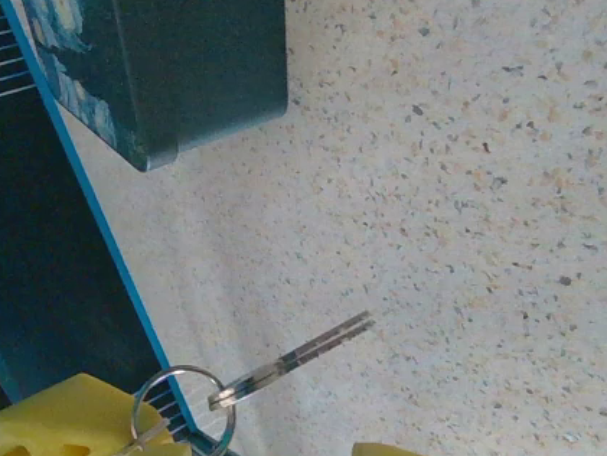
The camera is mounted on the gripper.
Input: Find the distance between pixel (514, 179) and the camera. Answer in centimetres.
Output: 18.2
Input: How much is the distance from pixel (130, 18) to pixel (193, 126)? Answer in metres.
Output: 0.050
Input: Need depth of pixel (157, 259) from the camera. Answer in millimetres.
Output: 537
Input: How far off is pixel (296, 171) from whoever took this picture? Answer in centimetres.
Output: 28.1
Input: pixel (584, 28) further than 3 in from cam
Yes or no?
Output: yes
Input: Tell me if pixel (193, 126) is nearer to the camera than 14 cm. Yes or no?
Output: no
